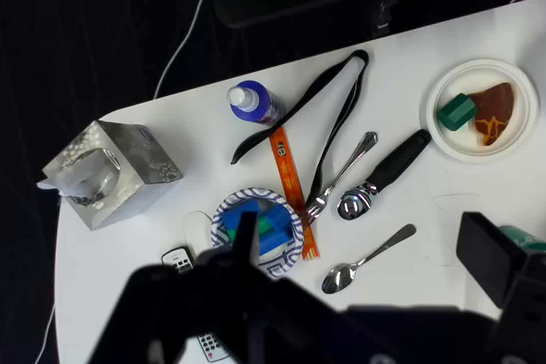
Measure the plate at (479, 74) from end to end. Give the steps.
Physical size ~ 14.7 cm
Edge pixels: (463, 63), (500, 156)
Size in the image = sqrt((500 - 463)**2 + (156 - 63)**2) = 100 px
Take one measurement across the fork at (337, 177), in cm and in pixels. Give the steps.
Physical size ~ 18.1 cm
Edge pixels: (303, 221), (374, 132)
Size in the image = sqrt((374 - 303)**2 + (221 - 132)**2) = 114 px
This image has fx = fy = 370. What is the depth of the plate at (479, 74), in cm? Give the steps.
Depth = focal length * physical size / size in the image = 370 * 14.7 / 100 = 54.4 cm
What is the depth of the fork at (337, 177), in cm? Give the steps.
Depth = focal length * physical size / size in the image = 370 * 18.1 / 114 = 58.7 cm
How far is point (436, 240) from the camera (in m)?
0.587
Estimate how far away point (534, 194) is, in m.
0.557
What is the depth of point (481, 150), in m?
0.555
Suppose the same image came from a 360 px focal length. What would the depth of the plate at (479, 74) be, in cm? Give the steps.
Depth = focal length * physical size / size in the image = 360 * 14.7 / 100 = 52.9 cm
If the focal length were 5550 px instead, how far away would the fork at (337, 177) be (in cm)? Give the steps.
Depth = focal length * physical size / size in the image = 5550 * 18.1 / 114 = 881.2 cm
